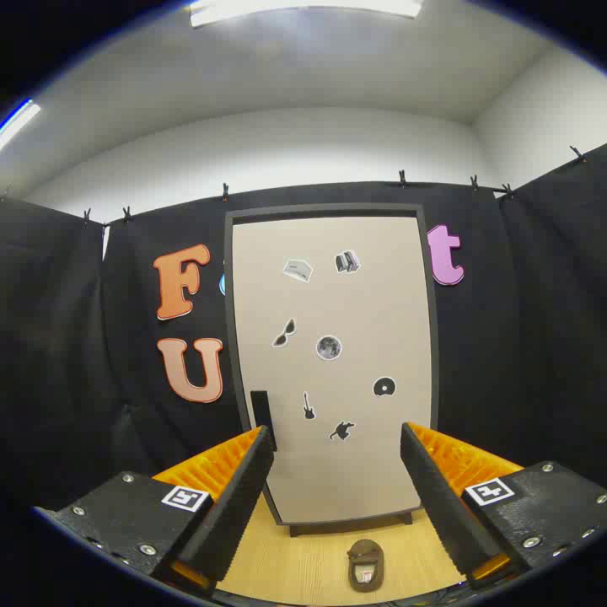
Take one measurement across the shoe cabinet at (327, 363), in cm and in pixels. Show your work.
Real size ≈ 34.5 cm
Edge pixels: (240, 371), (433, 354)
Apparent size = √((433 − 240)² + (371 − 354)²) = 194 px
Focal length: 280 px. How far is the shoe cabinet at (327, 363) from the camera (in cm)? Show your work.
Distance = focal length × real size ÷ apparent size = 280 × 34.5 ÷ 194 = 49.8 cm
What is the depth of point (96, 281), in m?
0.929
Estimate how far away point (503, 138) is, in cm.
113.5
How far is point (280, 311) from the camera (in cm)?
45.9
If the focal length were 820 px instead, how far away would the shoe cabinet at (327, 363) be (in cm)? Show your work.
Distance = focal length × real size ÷ apparent size = 820 × 34.5 ÷ 194 = 145.8 cm
